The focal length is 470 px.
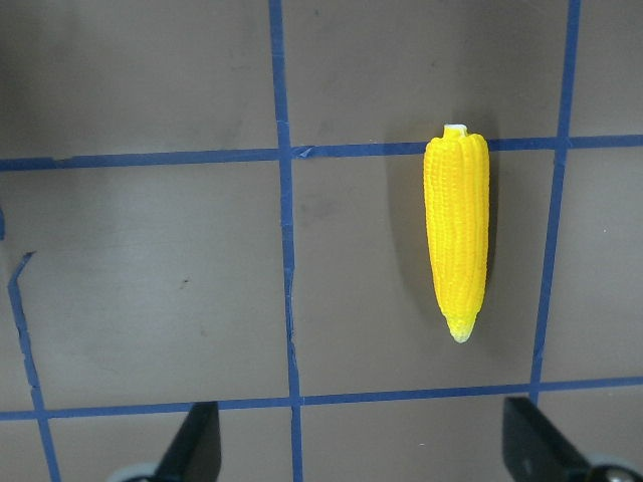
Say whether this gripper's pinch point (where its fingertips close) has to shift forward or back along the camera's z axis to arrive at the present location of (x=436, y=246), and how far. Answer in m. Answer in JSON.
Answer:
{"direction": "forward", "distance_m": 0.222}

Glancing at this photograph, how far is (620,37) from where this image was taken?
0.38 metres

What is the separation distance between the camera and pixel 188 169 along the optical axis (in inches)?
15.32

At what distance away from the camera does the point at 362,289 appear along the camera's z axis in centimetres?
42.6

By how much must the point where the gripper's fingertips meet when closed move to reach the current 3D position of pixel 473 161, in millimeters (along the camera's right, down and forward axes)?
(102, -118, 193)

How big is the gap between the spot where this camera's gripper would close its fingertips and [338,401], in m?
0.31

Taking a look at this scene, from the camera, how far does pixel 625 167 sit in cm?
40.5

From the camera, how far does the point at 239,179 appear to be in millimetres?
393

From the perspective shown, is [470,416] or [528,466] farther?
[470,416]

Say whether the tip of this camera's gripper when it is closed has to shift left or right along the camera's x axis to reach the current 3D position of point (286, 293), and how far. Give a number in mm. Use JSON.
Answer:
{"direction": "left", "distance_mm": 45}

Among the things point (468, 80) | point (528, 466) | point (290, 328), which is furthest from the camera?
point (290, 328)

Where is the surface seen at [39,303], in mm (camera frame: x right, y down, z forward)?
(-254, 56, 416)

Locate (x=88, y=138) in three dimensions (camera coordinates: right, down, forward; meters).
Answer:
(-0.190, -0.083, 0.378)

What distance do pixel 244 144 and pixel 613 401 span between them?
442 mm

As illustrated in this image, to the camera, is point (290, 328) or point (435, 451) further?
point (435, 451)

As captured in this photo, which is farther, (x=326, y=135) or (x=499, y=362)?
(x=499, y=362)

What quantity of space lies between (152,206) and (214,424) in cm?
29.4

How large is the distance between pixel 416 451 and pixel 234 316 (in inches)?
9.23

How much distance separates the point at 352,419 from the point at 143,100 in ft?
1.14

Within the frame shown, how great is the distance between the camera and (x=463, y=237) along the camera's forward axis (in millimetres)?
369

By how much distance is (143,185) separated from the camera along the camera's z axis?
391 millimetres

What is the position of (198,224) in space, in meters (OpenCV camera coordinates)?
(-0.108, -0.014, 0.402)

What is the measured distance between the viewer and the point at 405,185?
401mm

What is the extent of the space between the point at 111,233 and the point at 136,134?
0.291 feet

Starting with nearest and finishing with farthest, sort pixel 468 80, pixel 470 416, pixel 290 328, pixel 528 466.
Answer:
pixel 528 466
pixel 468 80
pixel 290 328
pixel 470 416

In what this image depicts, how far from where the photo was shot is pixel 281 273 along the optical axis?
41.9 cm

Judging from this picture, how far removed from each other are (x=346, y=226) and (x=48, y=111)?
25.8 centimetres
